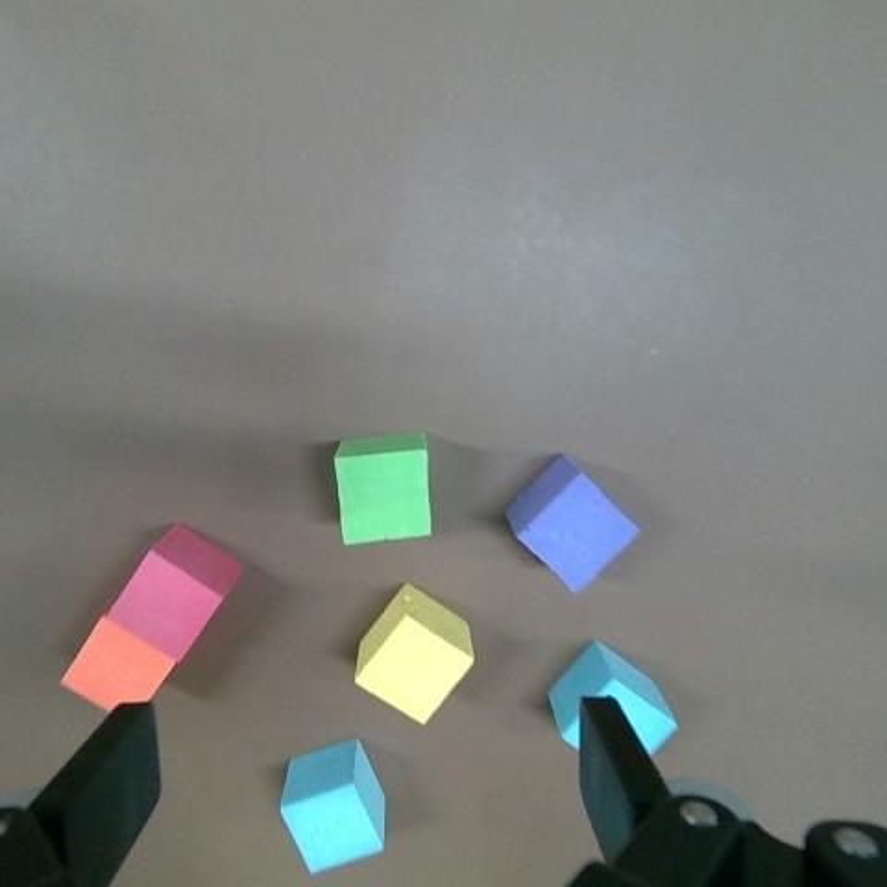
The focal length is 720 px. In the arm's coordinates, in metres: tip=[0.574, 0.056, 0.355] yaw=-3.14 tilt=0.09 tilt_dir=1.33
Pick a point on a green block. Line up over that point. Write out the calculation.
Green block: at (383, 472)
Going straight down, the gripper lands at: (409, 427)
Offset right in the image ≈ -0.015 m
Offset up in the image ≈ -0.018 m
Image right, in the arm's axes = (cos(yaw), sin(yaw)) = (cos(-3.14), sin(-3.14)) = (-1.000, -0.002)
Image up, in the arm's axes = (-sin(yaw), cos(yaw)) = (0.002, -1.000)
Move = offset right · image right + offset up · image up = -0.015 · (-1.000, -0.002) + (-0.018) · (0.002, -1.000) = (0.015, 0.018) m
New position = tip + move = (0.574, 0.056) + (0.015, 0.018) = (0.589, 0.074) m
Length of the move = √(0.015² + 0.018²) = 0.023 m
Lined up to begin with (within 0.02 m)? 0.023 ≥ 0.02, so no
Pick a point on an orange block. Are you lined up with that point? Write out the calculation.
Orange block: at (115, 669)
Going straight down, the gripper lands at: (409, 427)
Offset right in the image ≈ -0.204 m
Offset up in the image ≈ -0.158 m
Image right, in the arm's axes = (cos(yaw), sin(yaw)) = (cos(-3.14), sin(-3.14)) = (-1.000, -0.002)
Image up, in the arm's axes = (-sin(yaw), cos(yaw)) = (0.002, -1.000)
Move = offset right · image right + offset up · image up = -0.204 · (-1.000, -0.002) + (-0.158) · (0.002, -1.000) = (0.204, 0.158) m
New position = tip + move = (0.574, 0.056) + (0.204, 0.158) = (0.778, 0.214) m
Length of the move = √(0.204² + 0.158²) = 0.258 m
Lined up (within 0.02 m)? 0.258 ≥ 0.02, so no
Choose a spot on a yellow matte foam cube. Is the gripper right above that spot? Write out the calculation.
Yellow matte foam cube: at (416, 651)
Going straight down, the gripper lands at: (409, 427)
Offset right in the image ≈ 0.005 m
Offset up in the image ≈ -0.145 m
Image right, in the arm's axes = (cos(yaw), sin(yaw)) = (cos(-3.14), sin(-3.14)) = (-1.000, -0.002)
Image up, in the arm's axes = (-sin(yaw), cos(yaw)) = (0.002, -1.000)
Move = offset right · image right + offset up · image up = 0.005 · (-1.000, -0.002) + (-0.145) · (0.002, -1.000) = (-0.005, 0.145) m
New position = tip + move = (0.574, 0.056) + (-0.005, 0.145) = (0.569, 0.201) m
Length of the move = √((-0.005)² + 0.145²) = 0.145 m
Lined up (within 0.02 m)? 0.145 ≥ 0.02, so no
